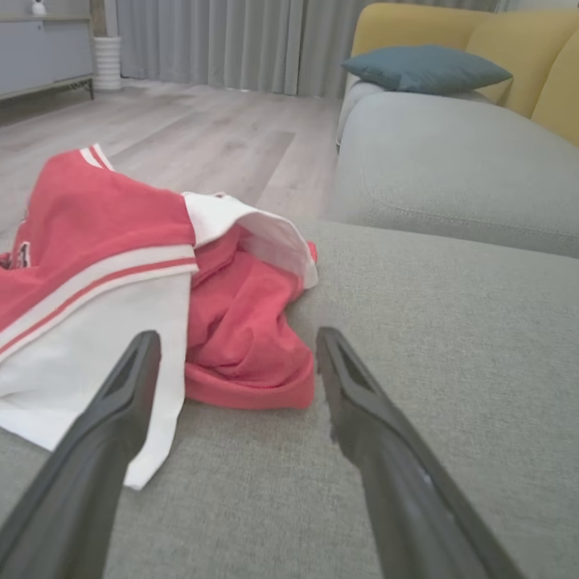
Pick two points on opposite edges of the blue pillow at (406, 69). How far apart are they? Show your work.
Physical span ≈ 59.5 cm
Opposite edges: (346, 69), (503, 69)
Span in pixels = 503 − 346 = 157 px
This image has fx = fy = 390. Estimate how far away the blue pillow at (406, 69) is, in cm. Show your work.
Depth = focal length × physical span ÷ span in pixels = 390 × 59.5 ÷ 157 = 147.8 cm
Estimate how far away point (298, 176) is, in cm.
168.5
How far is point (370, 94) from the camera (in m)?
1.418
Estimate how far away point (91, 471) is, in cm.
6.6
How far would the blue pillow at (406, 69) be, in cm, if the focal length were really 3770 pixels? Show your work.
Depth = focal length × physical span ÷ span in pixels = 3770 × 59.5 ÷ 157 = 1428.8 cm
